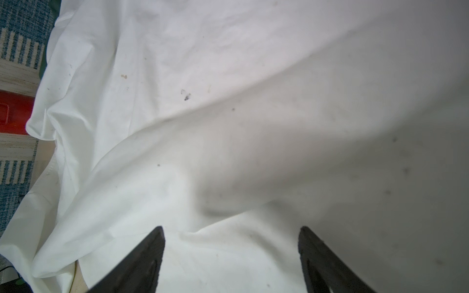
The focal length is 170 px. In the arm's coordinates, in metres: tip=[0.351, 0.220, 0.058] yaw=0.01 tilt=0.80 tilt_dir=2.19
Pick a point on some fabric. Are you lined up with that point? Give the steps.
Fabric: at (237, 122)
Where the gripper would land, going straight down: (255, 221)
Error right in the picture ≈ -0.010 m
Error up in the picture ≈ 0.073 m
Picture right, in the arm's axes = (cos(yaw), sin(yaw)) = (cos(0.01), sin(0.01)) = (1.000, 0.010)
Picture up, in the arm's axes = (-sin(yaw), cos(yaw)) = (-0.010, 1.000)
Move = error right × picture right + error up × picture up = -0.010 × (1.000, 0.010) + 0.073 × (-0.010, 1.000) = (-0.011, 0.073) m
Goal = tip + move = (0.351, 0.220) + (-0.011, 0.073) = (0.340, 0.293) m
Distance to move = √((-0.011)² + 0.073²) = 0.074 m
Lined up (within 0.02 m)? 0.074 ≥ 0.02, so no
